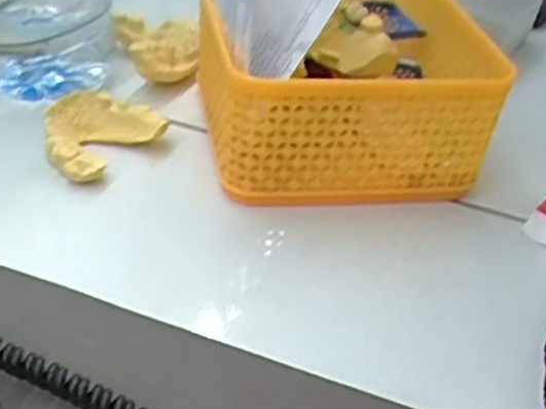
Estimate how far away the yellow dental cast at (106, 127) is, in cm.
34.3
